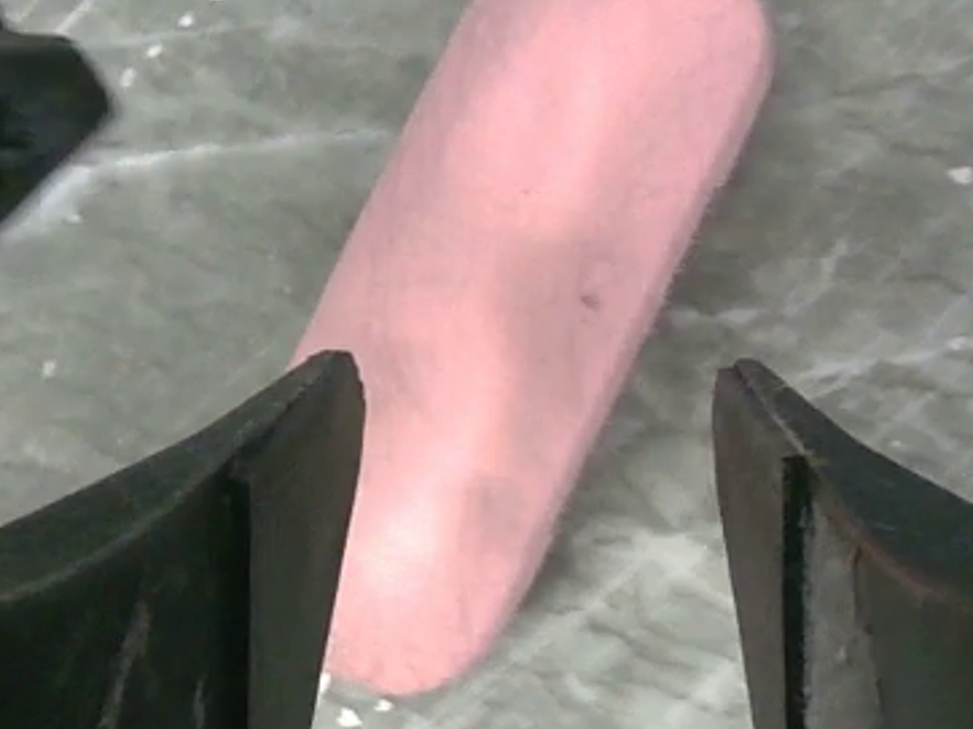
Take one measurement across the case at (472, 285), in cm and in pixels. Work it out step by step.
Physical size: about 6.1 cm
Edges: (355, 229), (631, 362)
Size in pixels = sqrt((631 - 355)^2 + (362 - 229)^2) = 306 px
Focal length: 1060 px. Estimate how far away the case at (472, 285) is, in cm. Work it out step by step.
Depth = focal length * physical size / size in pixels = 1060 * 6.1 / 306 = 21.1 cm
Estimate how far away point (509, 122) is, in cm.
20.4
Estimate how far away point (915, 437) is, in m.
0.219
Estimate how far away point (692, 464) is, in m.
0.225
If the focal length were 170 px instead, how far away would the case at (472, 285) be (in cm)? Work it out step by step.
Depth = focal length * physical size / size in pixels = 170 * 6.1 / 306 = 3.4 cm
